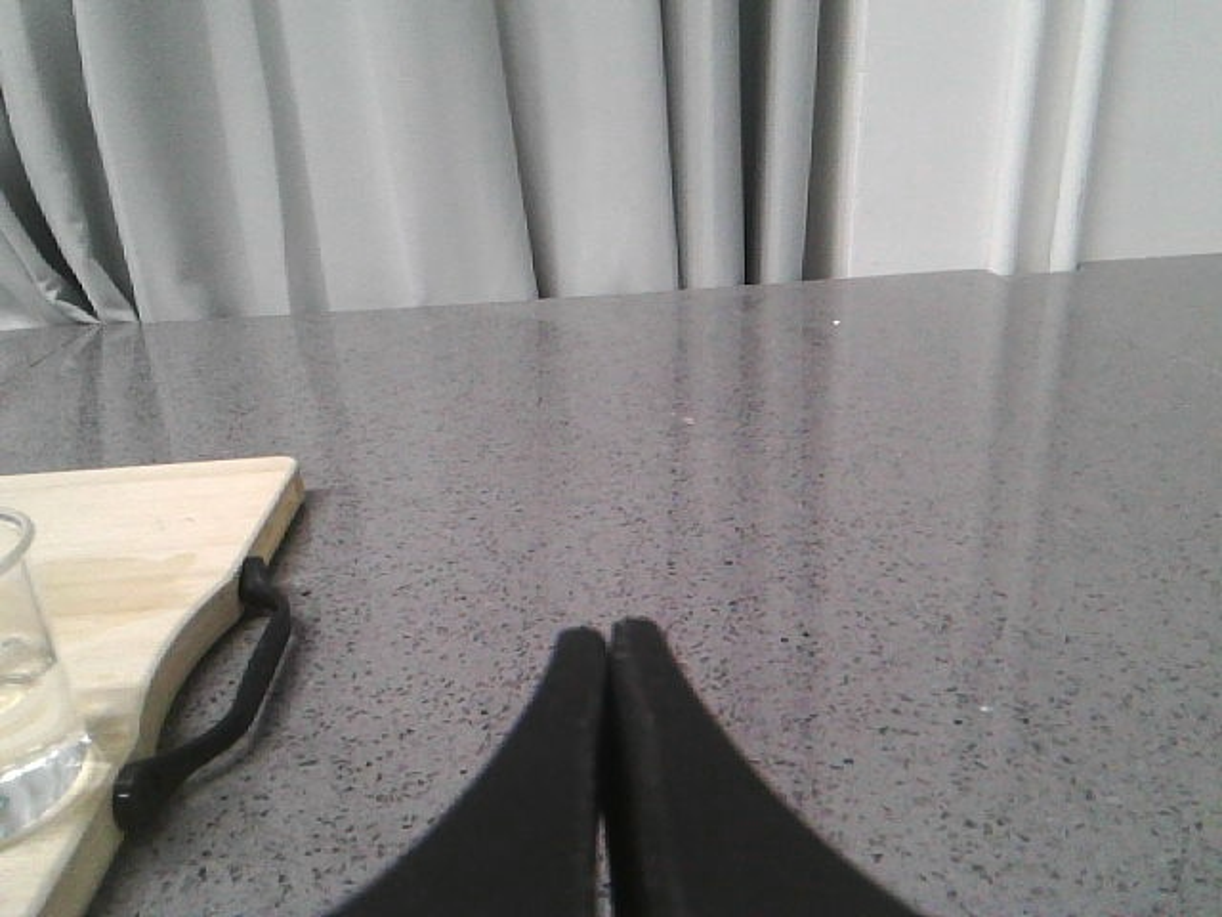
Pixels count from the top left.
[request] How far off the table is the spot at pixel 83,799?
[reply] Its height is 1.9 centimeters.
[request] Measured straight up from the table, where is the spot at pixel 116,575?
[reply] Its height is 1.9 centimeters.
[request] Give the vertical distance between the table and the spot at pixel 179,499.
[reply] It's 1.8 centimeters up.
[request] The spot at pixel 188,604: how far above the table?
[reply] Its height is 1.9 centimeters.
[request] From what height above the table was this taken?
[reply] It's 17.0 centimeters up.
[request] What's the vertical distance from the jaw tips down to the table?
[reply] The drop is 9.6 centimeters.
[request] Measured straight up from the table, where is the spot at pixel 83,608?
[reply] Its height is 1.9 centimeters.
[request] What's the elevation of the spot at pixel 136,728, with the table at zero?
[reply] Its height is 1.8 centimeters.
